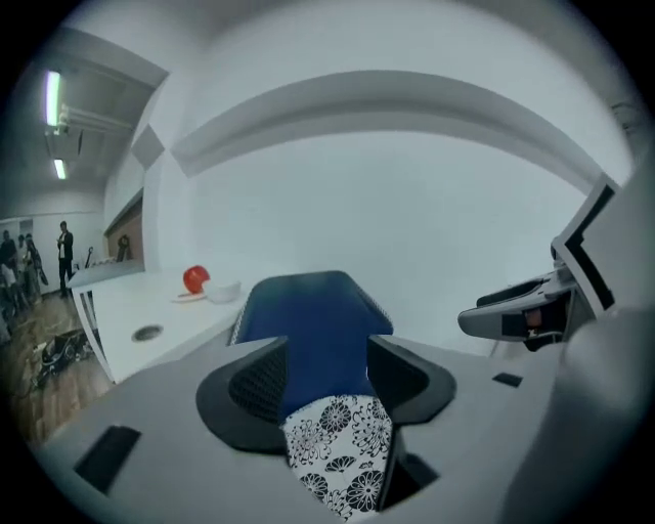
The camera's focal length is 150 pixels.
From this vantage point, how far off is the spot at pixel (331, 226) (inches)? Round it.
23 inches.
Which sits in front relative to the camera, the spot at pixel (376, 281) or the spot at pixel (333, 294)?
The spot at pixel (333, 294).
what depth is the spot at pixel (357, 389) at
[inches] Round it.
16 inches.
What depth would a depth sensor at the camera report for the spot at pixel (280, 168) (inches)? Round it.
23 inches.
I need to know which of the spot at pixel (218, 225) and the spot at pixel (372, 191) is farther from the camera.
The spot at pixel (218, 225).
distance from the spot at pixel (376, 281) to the spot at pixel (372, 191) (inches)? Round it.
13 inches.
How distant is the spot at pixel (357, 389) from the spot at pixel (333, 294) (inches)? Round it.
13 inches.
